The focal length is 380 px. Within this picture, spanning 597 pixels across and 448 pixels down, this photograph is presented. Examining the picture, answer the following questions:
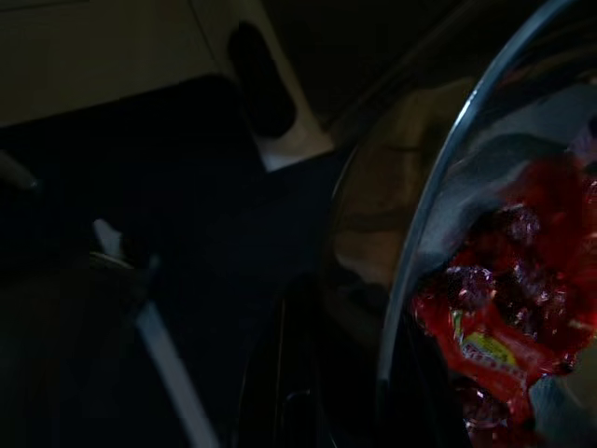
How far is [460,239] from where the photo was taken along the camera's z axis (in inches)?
5.81

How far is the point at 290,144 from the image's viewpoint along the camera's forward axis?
736 millimetres

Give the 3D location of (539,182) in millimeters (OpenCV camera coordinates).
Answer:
(97, -16, 148)

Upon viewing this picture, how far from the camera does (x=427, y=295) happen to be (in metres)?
0.138

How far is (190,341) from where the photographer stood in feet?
2.056

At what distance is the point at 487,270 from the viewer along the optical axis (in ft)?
0.474

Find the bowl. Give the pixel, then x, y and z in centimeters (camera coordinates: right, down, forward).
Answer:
(485,309), at (7.1, 3.3, 14.0)

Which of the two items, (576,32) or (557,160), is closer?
(576,32)

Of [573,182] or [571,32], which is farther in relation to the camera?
[573,182]

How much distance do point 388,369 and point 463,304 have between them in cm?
8.2

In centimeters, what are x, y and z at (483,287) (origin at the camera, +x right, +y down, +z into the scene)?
(7.1, 2.5, 14.2)

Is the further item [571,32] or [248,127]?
[248,127]

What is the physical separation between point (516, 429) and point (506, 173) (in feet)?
0.324

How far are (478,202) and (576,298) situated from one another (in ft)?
0.180

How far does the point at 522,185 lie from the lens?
14.7 centimetres

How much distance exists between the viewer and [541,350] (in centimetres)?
14.5

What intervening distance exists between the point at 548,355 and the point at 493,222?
0.179 feet

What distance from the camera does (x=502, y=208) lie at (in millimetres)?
148
